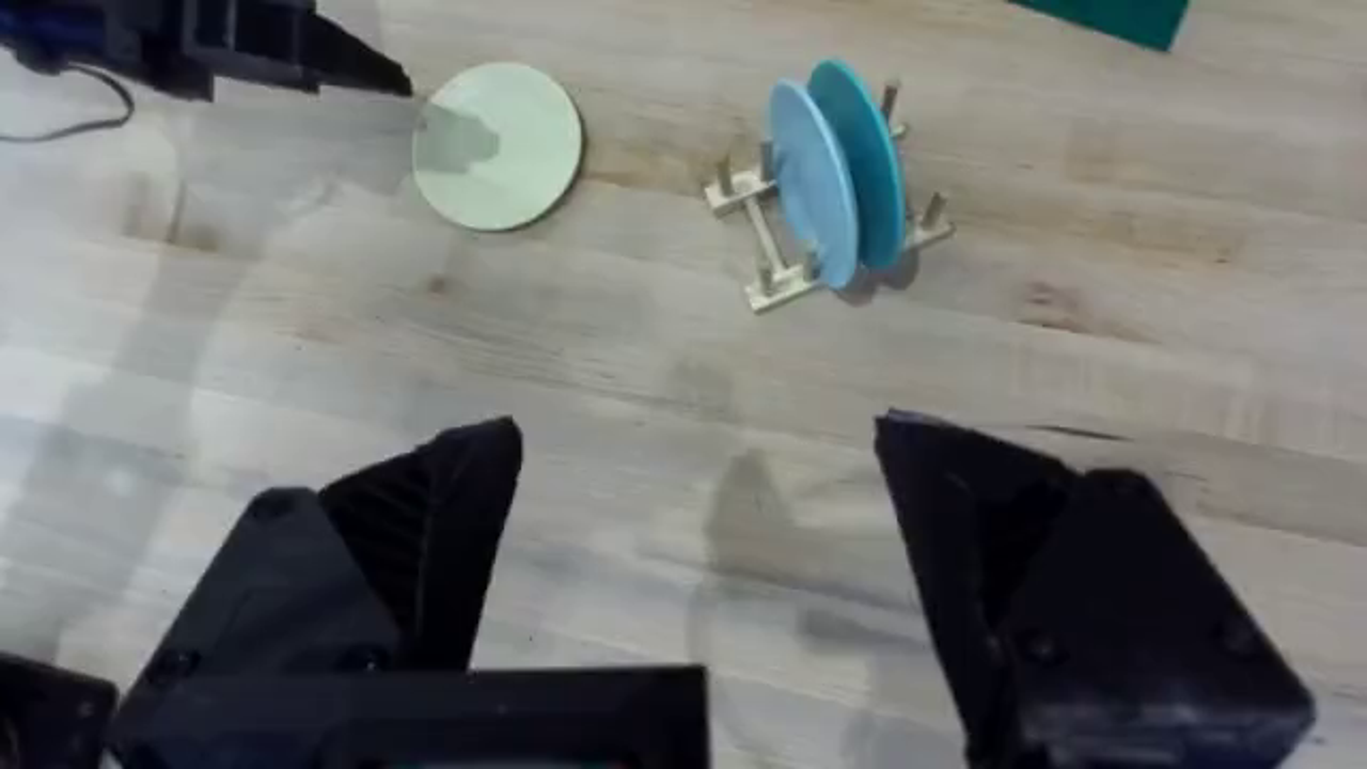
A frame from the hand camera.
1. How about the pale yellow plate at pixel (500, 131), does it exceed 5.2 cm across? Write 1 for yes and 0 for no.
1
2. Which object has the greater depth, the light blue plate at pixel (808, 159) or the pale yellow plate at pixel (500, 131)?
pale yellow plate
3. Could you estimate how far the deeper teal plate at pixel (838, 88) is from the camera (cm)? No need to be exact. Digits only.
39
